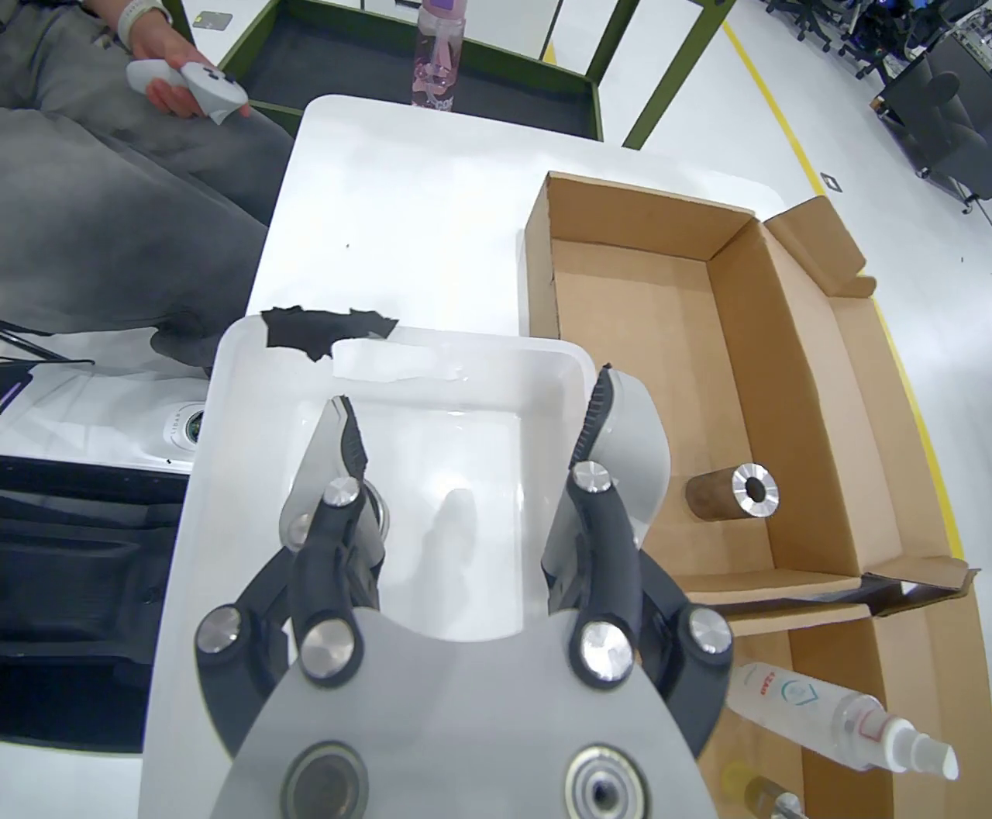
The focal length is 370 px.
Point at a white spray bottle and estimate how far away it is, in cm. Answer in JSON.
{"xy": [823, 723], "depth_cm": 17.7}
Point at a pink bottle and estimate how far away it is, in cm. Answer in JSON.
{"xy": [436, 53], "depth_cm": 57.0}
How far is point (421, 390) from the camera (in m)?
0.264
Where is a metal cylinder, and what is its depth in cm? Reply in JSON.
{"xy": [735, 492], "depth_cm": 25.1}
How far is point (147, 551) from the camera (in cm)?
47.7
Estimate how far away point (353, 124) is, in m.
0.371
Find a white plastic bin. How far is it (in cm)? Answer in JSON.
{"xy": [231, 402], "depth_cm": 18.1}
